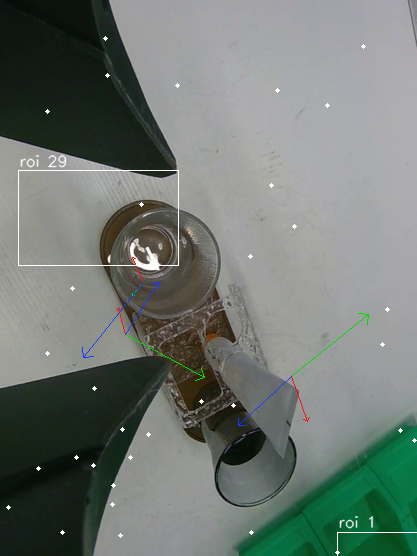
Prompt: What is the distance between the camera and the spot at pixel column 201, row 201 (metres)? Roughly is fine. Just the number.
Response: 0.39

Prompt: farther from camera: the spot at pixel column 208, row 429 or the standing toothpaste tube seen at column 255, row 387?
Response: spot at pixel column 208, row 429

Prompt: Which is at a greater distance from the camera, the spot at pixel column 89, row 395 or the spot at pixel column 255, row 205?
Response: spot at pixel column 255, row 205

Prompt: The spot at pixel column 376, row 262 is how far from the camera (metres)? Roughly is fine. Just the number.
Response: 0.48

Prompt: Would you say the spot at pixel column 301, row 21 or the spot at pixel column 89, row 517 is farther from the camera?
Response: spot at pixel column 301, row 21

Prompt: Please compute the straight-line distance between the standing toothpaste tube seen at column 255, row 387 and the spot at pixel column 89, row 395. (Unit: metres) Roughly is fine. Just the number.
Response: 0.19

